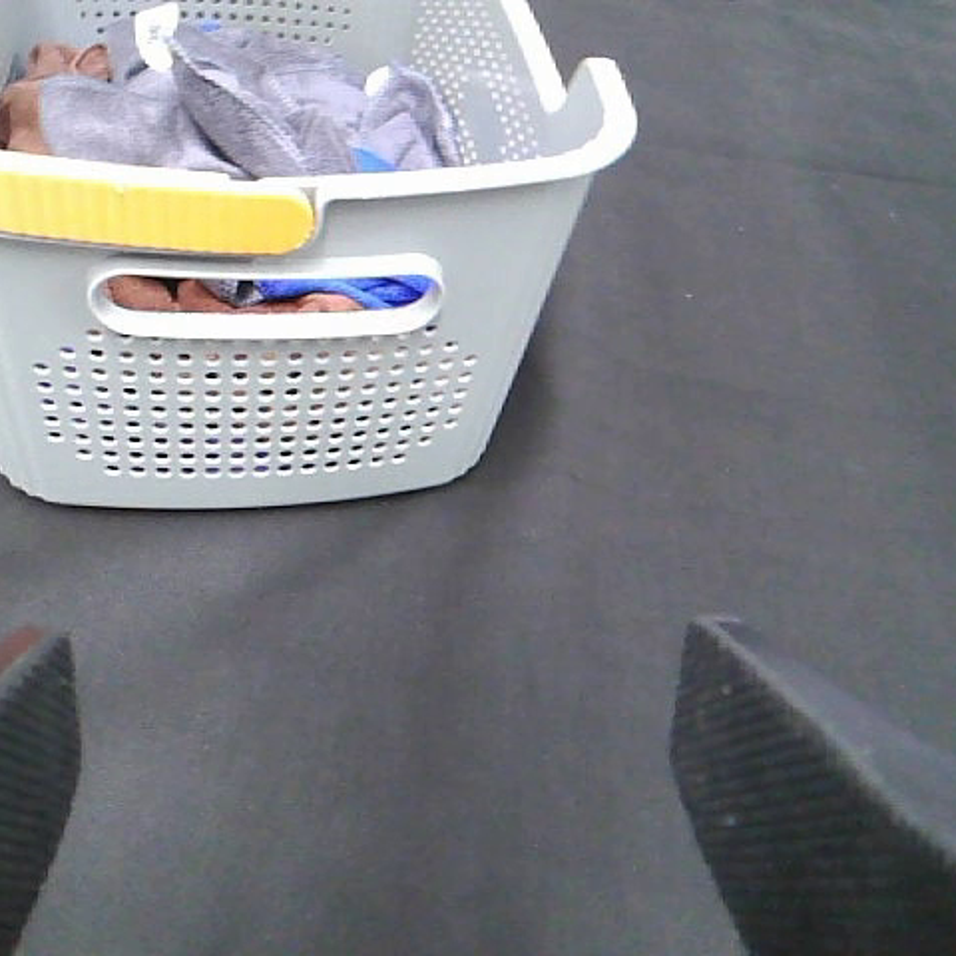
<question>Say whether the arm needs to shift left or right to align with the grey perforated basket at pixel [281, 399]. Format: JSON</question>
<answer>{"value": "left"}</answer>
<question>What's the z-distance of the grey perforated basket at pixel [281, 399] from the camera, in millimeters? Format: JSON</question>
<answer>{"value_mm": 384}</answer>
